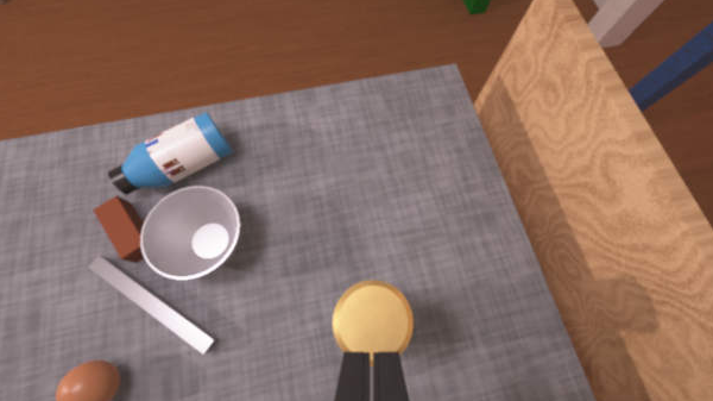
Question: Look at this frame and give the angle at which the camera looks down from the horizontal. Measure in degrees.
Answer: 71°

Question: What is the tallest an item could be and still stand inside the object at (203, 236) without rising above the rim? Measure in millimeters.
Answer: 46 millimetres

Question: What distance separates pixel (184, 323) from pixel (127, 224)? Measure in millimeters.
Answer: 119 millimetres

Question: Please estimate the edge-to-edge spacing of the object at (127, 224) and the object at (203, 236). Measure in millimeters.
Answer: 14 millimetres

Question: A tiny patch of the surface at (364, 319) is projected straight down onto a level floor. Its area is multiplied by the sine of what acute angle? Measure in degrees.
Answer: 90°

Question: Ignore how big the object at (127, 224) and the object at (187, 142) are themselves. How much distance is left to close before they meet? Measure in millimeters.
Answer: 7 millimetres

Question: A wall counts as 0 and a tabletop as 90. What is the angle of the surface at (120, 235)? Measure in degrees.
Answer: 90°

